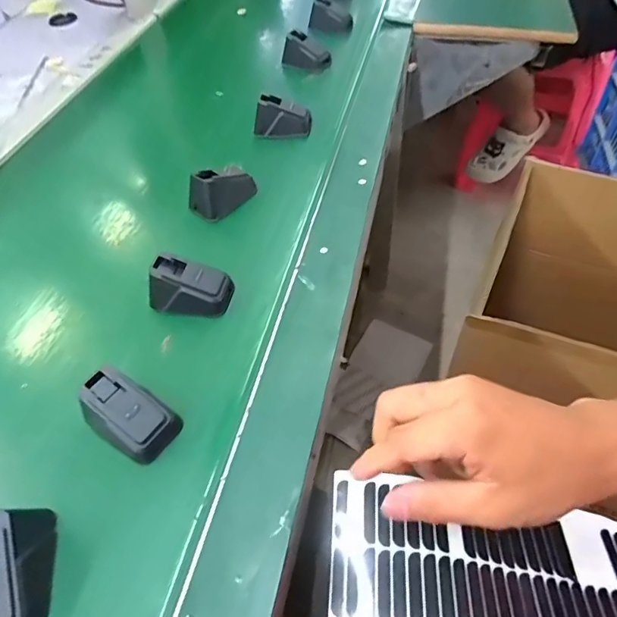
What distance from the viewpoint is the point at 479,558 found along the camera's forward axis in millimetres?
292

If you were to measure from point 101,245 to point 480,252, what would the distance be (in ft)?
3.391

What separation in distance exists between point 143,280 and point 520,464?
120.1 cm

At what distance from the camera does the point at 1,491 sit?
0.330 meters

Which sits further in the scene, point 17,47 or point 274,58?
point 17,47

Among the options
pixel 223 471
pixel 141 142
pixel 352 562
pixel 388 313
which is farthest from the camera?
pixel 388 313

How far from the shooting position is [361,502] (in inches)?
12.05

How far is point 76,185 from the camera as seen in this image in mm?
1131

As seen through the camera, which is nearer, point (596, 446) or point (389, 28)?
point (596, 446)

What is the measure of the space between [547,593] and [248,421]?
8.63 inches

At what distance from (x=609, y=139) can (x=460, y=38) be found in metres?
0.371

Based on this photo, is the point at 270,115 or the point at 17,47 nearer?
the point at 270,115

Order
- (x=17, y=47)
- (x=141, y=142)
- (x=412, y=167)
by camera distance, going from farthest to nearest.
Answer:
1. (x=412, y=167)
2. (x=141, y=142)
3. (x=17, y=47)

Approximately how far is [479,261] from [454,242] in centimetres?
9.0

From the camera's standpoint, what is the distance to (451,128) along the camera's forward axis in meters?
1.571

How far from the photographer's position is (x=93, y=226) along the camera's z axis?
1202mm

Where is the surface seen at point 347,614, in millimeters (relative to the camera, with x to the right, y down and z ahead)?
(23, 177, 274)

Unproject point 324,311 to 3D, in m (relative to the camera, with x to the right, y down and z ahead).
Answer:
(0.013, 0.002, 0.396)

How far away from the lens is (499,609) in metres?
0.276

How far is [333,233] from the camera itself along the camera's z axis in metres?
0.454

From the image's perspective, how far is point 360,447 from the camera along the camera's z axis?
1.056 meters

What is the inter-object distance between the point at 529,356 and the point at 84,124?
1020mm

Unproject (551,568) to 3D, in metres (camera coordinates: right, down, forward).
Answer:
(0.155, 0.165, 0.301)
